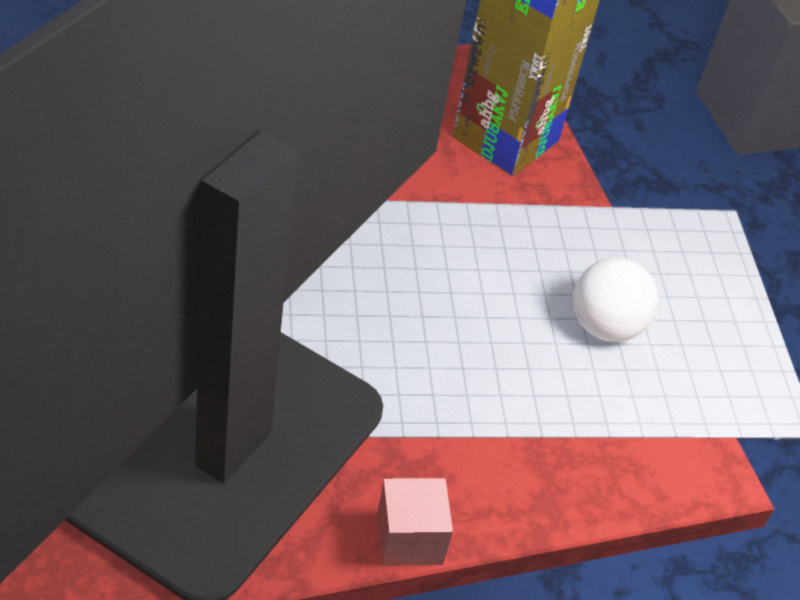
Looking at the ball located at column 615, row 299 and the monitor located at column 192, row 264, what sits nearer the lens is the monitor.
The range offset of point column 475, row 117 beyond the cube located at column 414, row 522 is 29.6 cm.
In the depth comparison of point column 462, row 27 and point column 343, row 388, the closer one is point column 343, row 388.
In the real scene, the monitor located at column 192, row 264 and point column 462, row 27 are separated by 196.3 cm, point to point.
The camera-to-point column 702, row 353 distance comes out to 107.0 cm.
